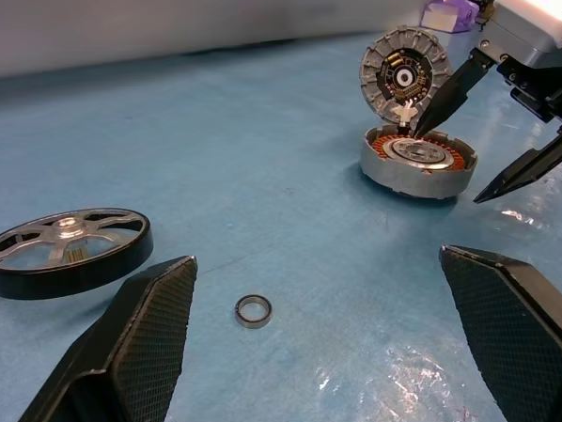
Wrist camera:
Input: Depth estimate for pixel (461, 273), please. Measure in inches. Number only.
Output: 3.7
Input: Can you tell me which is farther away, pixel (248, 107) or pixel (320, 182)?
Output: pixel (248, 107)
Input: Distance between pixel (248, 107) and pixel (512, 235) please
Measure in inches. Number only.
Output: 12.8
Input: What's the depth of pixel (220, 213) in this frame in inches? Number only.
Output: 11.6
Input: Which is the far one, pixel (375, 396) or pixel (512, 235)?
Output: pixel (512, 235)
